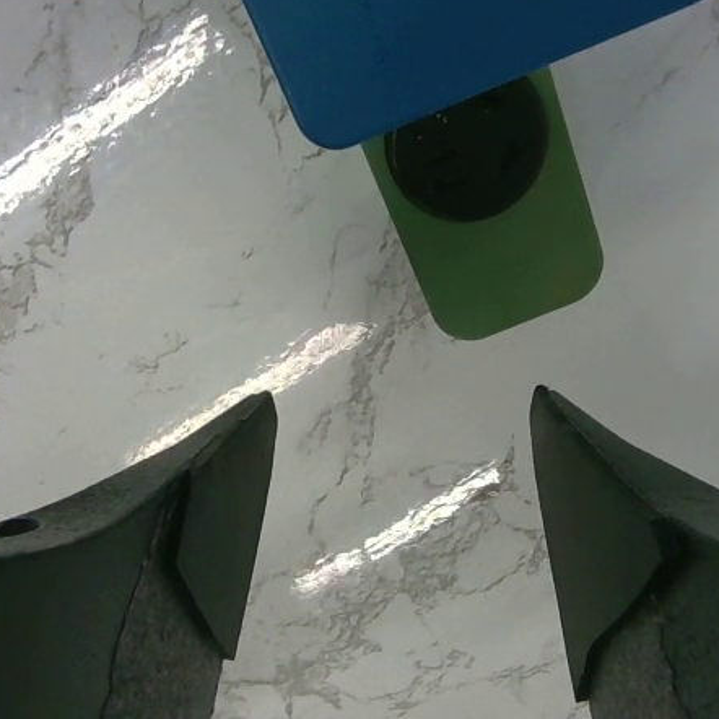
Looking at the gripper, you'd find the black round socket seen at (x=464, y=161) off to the right in this shot.
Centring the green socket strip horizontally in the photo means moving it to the left.
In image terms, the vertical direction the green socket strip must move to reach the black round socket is up.
